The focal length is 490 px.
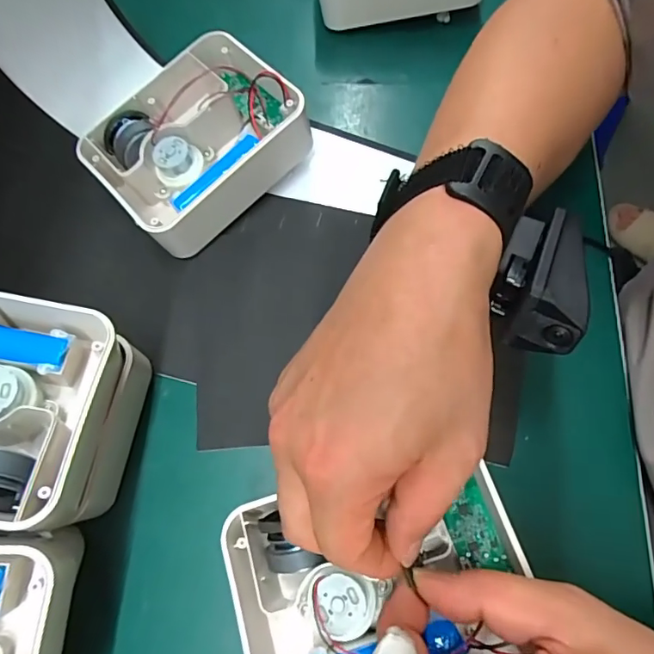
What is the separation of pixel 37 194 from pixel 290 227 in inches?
7.14

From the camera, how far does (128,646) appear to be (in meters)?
0.253

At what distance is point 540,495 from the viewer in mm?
281

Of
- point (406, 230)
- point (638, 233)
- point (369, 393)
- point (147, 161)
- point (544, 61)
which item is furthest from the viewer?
point (638, 233)

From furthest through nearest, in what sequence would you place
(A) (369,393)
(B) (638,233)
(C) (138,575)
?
(B) (638,233), (C) (138,575), (A) (369,393)

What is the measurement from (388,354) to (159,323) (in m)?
0.195

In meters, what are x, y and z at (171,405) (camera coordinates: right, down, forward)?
(-0.093, 0.047, 0.294)

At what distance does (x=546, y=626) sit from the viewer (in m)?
0.169

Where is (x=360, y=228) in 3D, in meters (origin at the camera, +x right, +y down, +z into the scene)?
(0.023, -0.066, 0.330)

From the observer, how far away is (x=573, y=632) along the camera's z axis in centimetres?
16.4

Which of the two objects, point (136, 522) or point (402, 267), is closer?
point (402, 267)

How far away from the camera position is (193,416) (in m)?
0.290

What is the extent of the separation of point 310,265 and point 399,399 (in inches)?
6.94

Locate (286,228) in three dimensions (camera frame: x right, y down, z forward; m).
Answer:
(-0.027, -0.066, 0.329)

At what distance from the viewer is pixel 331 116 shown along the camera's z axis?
362 mm

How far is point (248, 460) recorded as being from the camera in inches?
10.99

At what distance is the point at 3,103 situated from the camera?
0.317 m

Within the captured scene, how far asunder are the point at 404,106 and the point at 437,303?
0.255 metres

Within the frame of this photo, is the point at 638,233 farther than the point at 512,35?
Yes

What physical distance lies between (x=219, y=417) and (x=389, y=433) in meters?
0.157

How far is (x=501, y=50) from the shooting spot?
233 millimetres

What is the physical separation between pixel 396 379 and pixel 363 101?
279mm

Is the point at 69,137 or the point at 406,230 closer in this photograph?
the point at 406,230
